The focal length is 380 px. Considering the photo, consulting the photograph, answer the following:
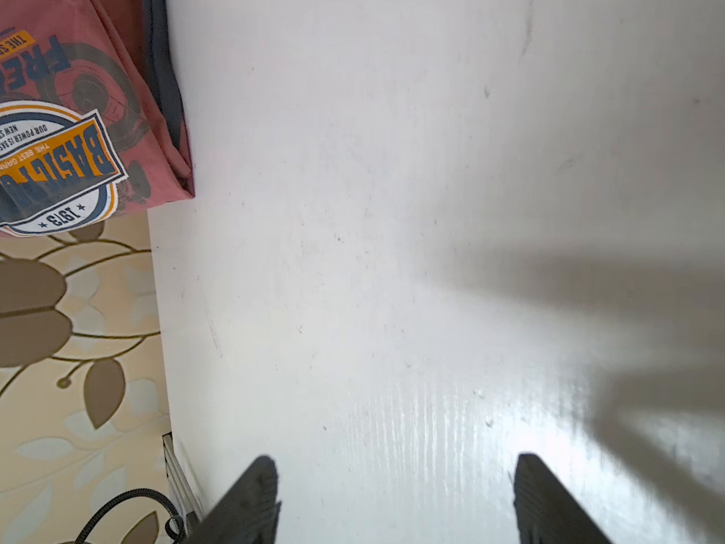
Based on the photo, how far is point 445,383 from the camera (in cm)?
13.3

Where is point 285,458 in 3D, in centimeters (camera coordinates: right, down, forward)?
(-4.8, 11.1, 25.1)

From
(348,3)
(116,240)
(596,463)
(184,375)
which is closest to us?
(596,463)

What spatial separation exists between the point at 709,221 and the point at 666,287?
0.015 m

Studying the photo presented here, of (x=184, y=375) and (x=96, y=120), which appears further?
(x=184, y=375)

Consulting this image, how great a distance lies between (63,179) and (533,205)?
386 mm

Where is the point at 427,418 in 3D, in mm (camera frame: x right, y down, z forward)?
(25, 51, 142)

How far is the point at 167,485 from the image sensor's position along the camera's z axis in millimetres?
771

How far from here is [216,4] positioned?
0.256m

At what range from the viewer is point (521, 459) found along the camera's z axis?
0.103 m

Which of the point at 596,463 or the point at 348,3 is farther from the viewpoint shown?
the point at 348,3

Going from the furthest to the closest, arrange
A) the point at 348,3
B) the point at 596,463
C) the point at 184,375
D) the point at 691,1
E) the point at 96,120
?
the point at 184,375, the point at 96,120, the point at 348,3, the point at 596,463, the point at 691,1

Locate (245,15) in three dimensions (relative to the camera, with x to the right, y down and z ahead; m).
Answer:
(-0.067, -0.140, 0.224)

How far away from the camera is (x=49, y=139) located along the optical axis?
32.4 cm

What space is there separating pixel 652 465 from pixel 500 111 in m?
0.091

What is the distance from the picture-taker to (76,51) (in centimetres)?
30.2

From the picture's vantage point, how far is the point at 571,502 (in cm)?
7.4

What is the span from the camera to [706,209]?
7.0 centimetres

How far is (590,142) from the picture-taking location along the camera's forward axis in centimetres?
8.5

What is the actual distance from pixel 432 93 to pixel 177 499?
0.774m

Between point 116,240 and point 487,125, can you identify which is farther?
point 116,240

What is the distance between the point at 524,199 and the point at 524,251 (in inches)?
0.53

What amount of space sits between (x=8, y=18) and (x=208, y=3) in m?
0.156
